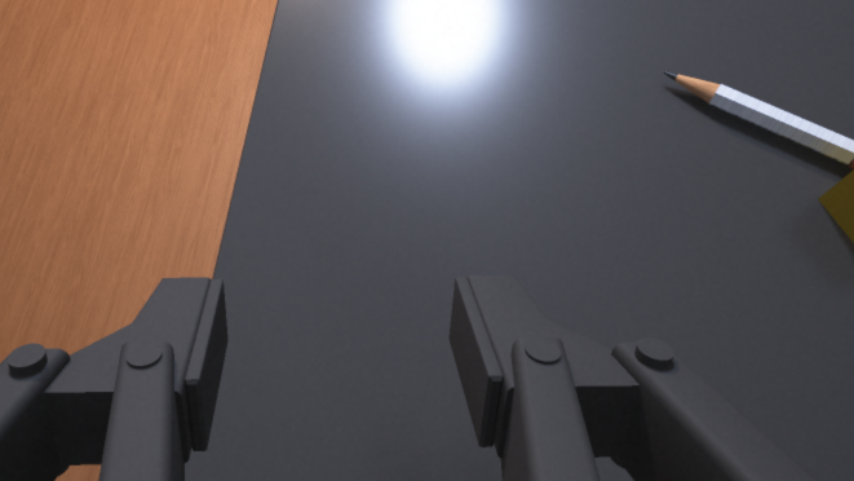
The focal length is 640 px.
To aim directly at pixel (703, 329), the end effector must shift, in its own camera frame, down.
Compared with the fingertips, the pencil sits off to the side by 20 cm to the right.
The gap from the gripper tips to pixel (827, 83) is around 29 cm.
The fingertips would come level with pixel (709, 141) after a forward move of 18 cm.
